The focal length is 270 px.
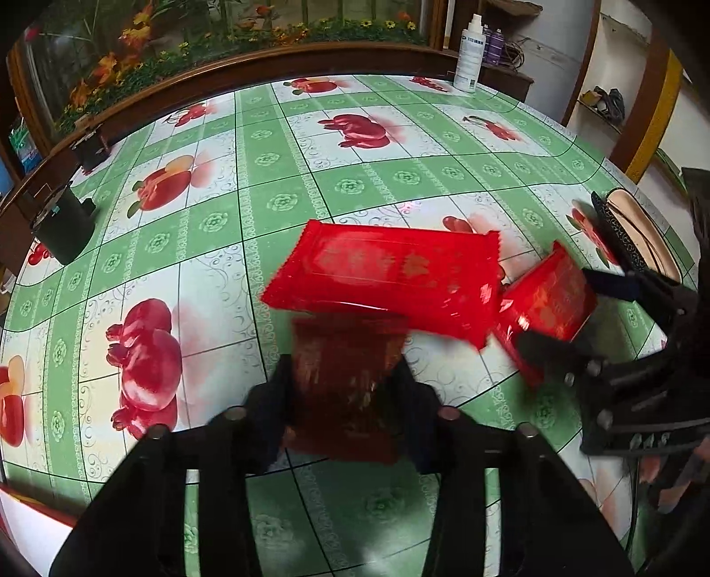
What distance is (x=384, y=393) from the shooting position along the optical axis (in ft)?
0.328

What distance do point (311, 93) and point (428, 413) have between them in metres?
0.411

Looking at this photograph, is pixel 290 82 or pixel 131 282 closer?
pixel 131 282

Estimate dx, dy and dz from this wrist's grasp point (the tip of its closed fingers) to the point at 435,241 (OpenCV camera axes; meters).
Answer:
(0.048, -0.060, 0.001)

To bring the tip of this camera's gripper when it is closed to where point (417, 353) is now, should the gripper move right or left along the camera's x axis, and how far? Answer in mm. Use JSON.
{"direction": "right", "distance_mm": 38}

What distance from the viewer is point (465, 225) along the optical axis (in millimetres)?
178

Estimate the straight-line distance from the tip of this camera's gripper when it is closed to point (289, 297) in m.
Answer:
0.041

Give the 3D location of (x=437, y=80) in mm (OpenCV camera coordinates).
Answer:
(193, -424, 404)

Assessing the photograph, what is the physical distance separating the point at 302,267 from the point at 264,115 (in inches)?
10.38

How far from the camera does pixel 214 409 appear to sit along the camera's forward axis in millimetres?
115

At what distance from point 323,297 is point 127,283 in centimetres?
14.7

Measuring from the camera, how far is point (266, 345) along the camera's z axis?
13.3 centimetres

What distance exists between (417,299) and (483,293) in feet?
0.102

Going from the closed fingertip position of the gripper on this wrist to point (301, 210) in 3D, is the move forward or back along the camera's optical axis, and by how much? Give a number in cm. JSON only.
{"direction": "forward", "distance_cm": 5.3}

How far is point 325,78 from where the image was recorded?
1.171ft

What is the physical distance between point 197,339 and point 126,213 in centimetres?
17.2

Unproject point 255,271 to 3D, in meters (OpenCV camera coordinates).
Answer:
(-0.051, -0.012, 0.156)

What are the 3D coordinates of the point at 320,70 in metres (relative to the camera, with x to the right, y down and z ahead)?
(-0.084, -0.881, 0.828)

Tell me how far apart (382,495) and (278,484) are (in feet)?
0.152

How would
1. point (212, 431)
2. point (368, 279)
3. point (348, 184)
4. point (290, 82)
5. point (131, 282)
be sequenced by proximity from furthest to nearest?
point (290, 82) → point (348, 184) → point (131, 282) → point (368, 279) → point (212, 431)

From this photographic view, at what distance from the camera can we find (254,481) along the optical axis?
9.8cm

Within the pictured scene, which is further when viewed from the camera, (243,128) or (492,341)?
(243,128)

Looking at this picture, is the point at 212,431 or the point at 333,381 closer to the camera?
the point at 212,431

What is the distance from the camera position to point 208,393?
11.9 centimetres

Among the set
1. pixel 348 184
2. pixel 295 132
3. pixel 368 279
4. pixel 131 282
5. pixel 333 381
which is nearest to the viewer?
pixel 333 381

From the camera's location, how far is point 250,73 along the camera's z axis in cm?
73.7

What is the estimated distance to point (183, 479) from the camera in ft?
0.188
